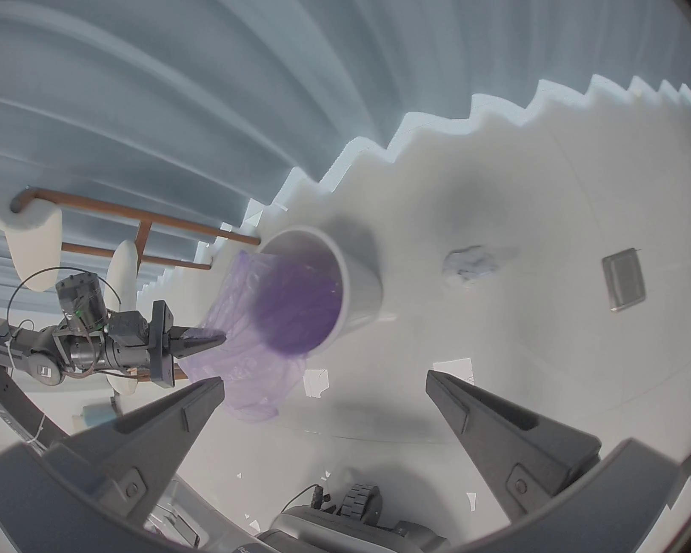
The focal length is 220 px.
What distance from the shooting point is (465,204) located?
0.461m

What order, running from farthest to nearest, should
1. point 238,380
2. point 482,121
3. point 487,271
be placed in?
point 482,121
point 487,271
point 238,380

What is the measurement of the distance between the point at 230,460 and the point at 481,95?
62.68 inches

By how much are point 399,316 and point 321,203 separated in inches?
15.48

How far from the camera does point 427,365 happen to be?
46.3 centimetres

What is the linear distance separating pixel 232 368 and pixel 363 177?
55.5 centimetres

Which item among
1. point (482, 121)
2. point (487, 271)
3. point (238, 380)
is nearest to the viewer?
point (238, 380)

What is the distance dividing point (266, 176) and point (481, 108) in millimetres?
639

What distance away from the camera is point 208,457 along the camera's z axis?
0.820 m

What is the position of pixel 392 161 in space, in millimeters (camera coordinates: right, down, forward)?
(131, -308, 551)

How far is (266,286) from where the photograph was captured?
0.294 meters

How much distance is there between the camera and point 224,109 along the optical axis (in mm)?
315

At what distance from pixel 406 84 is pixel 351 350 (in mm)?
654

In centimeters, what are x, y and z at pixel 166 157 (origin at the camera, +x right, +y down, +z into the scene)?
(-40.8, -27.6, 37.3)

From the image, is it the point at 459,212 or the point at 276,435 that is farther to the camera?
the point at 276,435

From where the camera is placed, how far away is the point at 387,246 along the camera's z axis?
53.9 cm

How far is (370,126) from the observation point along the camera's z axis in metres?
0.457

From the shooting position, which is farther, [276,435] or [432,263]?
[276,435]

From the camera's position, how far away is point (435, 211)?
0.493m

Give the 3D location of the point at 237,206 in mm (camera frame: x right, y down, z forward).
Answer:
(-381, -251, 706)

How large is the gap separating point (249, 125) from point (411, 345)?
587 millimetres

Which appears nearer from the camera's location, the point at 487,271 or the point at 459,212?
the point at 487,271

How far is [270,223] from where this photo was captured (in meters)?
0.731
